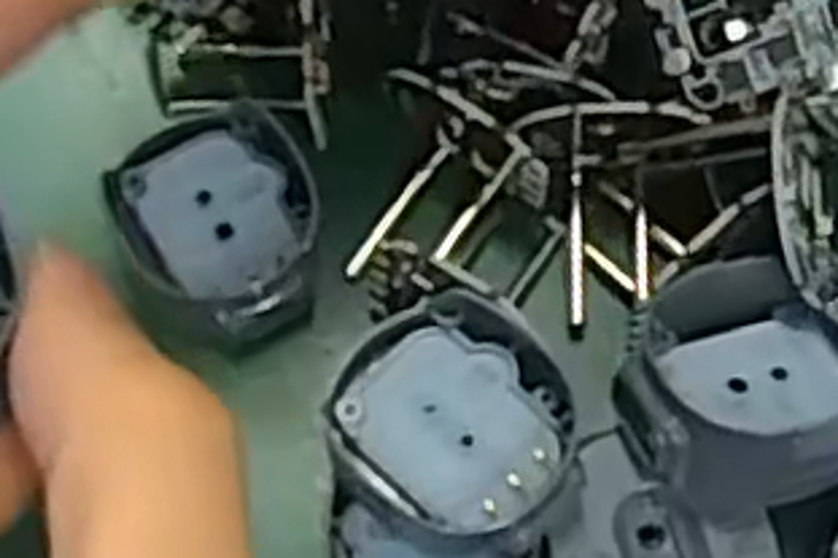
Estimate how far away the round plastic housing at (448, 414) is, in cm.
17.4
